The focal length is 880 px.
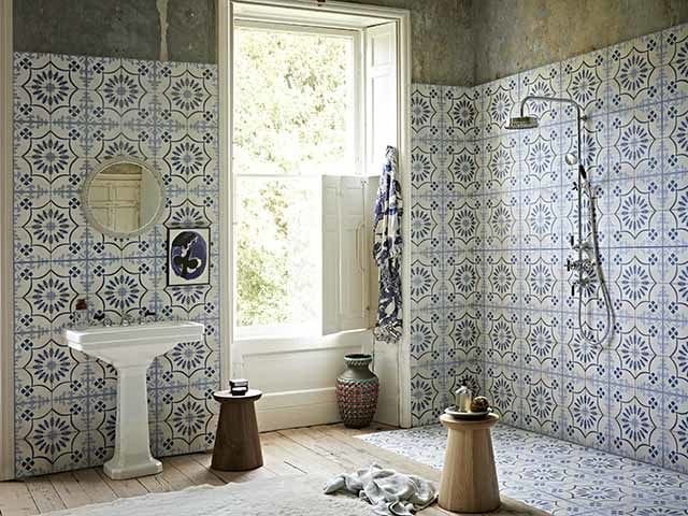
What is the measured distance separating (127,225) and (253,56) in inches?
67.7

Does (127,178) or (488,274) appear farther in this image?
(488,274)

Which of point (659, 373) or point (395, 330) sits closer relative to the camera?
point (659, 373)

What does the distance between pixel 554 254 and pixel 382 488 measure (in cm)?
219

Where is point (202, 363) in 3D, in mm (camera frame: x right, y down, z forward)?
(-937, 702, 5820)

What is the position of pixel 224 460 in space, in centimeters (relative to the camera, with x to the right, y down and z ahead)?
(-73, 123, 535)

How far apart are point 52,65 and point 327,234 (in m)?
2.27

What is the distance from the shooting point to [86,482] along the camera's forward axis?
5125 mm

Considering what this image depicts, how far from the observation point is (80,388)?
541 centimetres

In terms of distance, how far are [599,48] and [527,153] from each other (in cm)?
91

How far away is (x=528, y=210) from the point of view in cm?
623

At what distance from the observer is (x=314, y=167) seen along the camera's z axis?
673 cm

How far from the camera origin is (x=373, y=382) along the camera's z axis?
6516mm

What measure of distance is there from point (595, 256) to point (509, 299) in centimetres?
97

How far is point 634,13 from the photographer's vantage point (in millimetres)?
5359

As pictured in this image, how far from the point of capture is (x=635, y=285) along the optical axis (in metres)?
5.38

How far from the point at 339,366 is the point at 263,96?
2127mm

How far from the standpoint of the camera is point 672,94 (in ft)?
16.8

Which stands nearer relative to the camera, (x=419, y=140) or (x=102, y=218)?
(x=102, y=218)

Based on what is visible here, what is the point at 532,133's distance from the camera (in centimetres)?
617

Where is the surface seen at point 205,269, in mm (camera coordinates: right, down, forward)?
(-916, 75, 5824)
